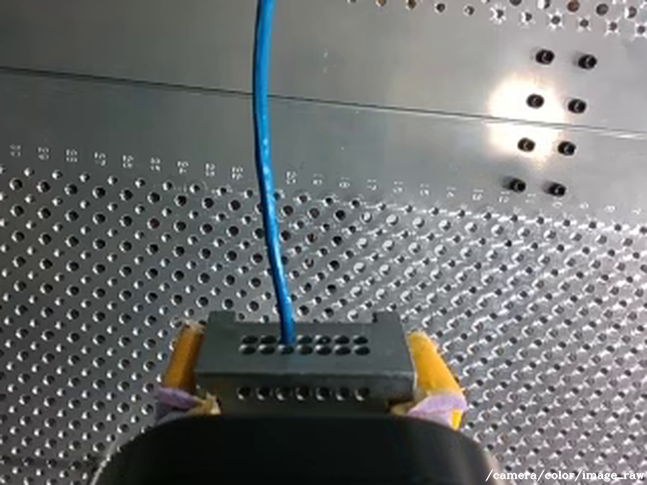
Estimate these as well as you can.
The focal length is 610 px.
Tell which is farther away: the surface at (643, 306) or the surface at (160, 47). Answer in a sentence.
The surface at (643, 306) is the farther one.
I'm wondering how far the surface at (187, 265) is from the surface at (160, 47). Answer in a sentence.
They're about 15.9 cm apart.
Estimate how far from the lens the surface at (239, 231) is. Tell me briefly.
Around 45.9 cm.
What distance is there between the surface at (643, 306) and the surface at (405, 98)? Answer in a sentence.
They're about 25.4 cm apart.
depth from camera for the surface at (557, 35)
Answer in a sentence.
The surface at (557, 35) sits about 43.0 cm away.
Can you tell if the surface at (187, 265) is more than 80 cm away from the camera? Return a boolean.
False
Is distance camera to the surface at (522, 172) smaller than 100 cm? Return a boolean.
True
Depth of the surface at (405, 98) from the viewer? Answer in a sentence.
It's roughly 43.7 cm from the lens.
